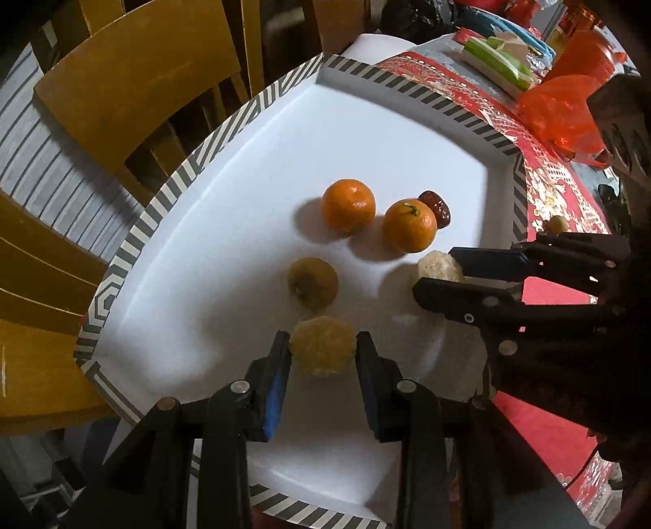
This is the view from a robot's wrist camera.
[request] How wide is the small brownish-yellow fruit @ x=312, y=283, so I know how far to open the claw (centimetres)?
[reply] ~2.9 cm
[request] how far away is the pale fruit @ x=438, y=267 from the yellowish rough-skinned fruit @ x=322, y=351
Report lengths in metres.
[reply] ~0.083 m
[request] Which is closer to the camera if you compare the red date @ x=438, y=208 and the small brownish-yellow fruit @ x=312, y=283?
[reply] the small brownish-yellow fruit
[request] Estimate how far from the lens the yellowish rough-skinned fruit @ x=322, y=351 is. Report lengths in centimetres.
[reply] ~10.8 cm
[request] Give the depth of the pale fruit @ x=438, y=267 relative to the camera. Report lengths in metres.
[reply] ~0.136 m
